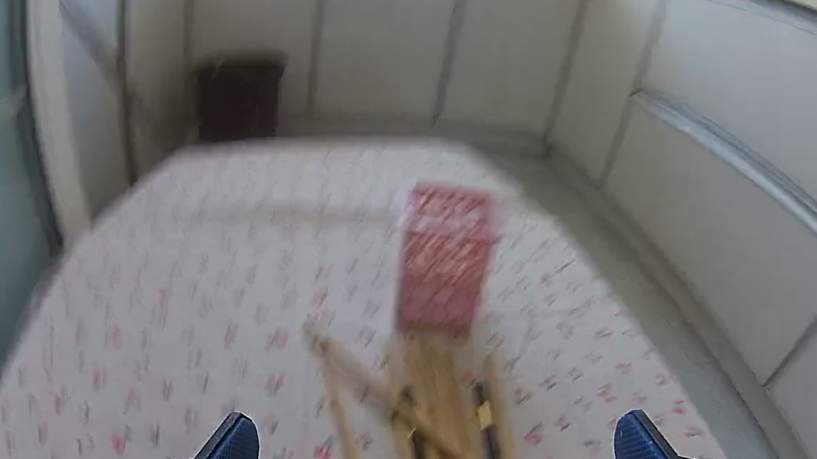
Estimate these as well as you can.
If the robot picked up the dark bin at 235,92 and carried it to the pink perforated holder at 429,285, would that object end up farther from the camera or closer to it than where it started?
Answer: Closer
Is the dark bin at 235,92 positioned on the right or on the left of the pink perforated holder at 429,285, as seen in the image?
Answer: Left
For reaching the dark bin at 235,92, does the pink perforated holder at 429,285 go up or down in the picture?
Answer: Up
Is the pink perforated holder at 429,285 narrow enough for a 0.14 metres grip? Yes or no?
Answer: Yes
